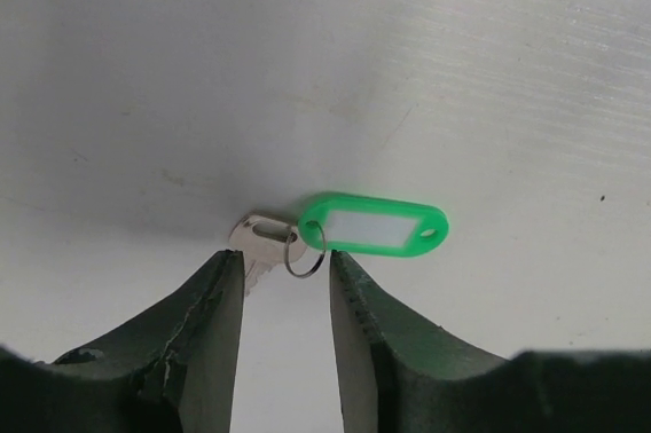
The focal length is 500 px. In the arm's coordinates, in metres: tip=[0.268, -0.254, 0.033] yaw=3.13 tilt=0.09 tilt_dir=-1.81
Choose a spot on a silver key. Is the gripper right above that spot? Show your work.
Silver key: at (258, 235)
Going straight down, the gripper lands at: (285, 228)
Error right in the image ≈ -0.009 m
Error up in the image ≈ -0.003 m
Image right, in the arm's axes = (cos(yaw), sin(yaw)) = (cos(3.13), sin(3.13)) = (-1.000, 0.012)
Image up, in the arm's axes = (-sin(yaw), cos(yaw)) = (-0.012, -1.000)
Move = error right × image right + error up × image up = -0.009 × (-1.000, 0.012) + (-0.003) × (-0.012, -1.000) = (0.009, 0.003) m
New position = tip + move = (0.268, -0.254) + (0.009, 0.003) = (0.277, -0.251) m
Length of the move = √(0.009² + 0.003²) = 0.009 m
Lined up (within 0.02 m)? 0.009 < 0.02, so yes
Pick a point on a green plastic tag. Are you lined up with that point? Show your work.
Green plastic tag: at (374, 226)
Going straight down, the gripper lands at: (285, 228)
Error right in the image ≈ 0.028 m
Error up in the image ≈ 0.000 m
Image right, in the arm's axes = (cos(yaw), sin(yaw)) = (cos(3.13), sin(3.13)) = (-1.000, 0.012)
Image up, in the arm's axes = (-sin(yaw), cos(yaw)) = (-0.012, -1.000)
Move = error right × image right + error up × image up = 0.028 × (-1.000, 0.012) + 0.000 × (-0.012, -1.000) = (-0.028, 0.000) m
New position = tip + move = (0.268, -0.254) + (-0.028, 0.000) = (0.240, -0.254) m
Length of the move = √((-0.028)² + 0.000²) = 0.028 m
Lined up (within 0.02 m)? 0.028 ≥ 0.02, so no
